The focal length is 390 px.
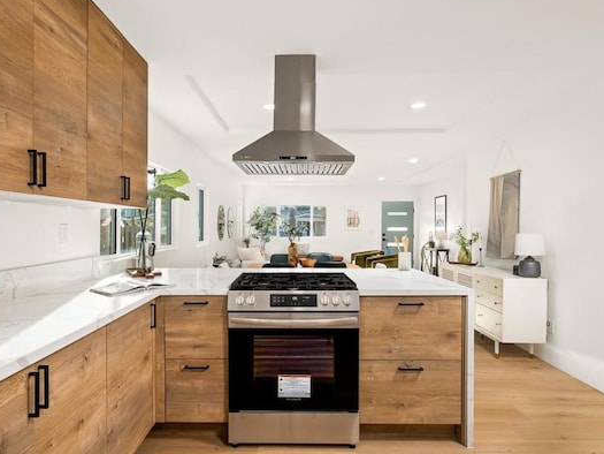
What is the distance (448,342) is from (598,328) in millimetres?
1710

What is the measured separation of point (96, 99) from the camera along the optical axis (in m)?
1.88

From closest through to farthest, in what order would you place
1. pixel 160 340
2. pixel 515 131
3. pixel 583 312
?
1. pixel 160 340
2. pixel 583 312
3. pixel 515 131

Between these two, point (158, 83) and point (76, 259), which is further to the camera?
point (158, 83)

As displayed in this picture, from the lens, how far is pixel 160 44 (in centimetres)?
228

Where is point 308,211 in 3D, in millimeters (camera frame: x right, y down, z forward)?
(182, -435, 10930)

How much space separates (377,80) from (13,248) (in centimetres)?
272

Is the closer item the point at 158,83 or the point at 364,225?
the point at 158,83

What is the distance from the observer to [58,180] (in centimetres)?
158

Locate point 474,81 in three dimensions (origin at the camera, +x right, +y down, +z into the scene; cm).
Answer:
(138, -117, 320)

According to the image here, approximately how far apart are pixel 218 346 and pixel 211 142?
3583 mm

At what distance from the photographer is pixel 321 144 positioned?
2566mm

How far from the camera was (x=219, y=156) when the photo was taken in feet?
20.2

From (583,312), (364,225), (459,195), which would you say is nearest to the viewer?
(583,312)

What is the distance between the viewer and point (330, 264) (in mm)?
7513

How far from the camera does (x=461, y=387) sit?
2201 millimetres

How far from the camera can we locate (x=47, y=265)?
6.74 feet

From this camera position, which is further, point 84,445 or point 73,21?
point 73,21

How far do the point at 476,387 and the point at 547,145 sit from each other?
2.33 m

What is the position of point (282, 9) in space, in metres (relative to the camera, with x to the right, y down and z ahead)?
(-0.10, -1.08, 1.93)

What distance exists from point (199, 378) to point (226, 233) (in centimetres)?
581

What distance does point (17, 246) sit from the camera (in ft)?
6.11

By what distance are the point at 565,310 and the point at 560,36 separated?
2322 mm
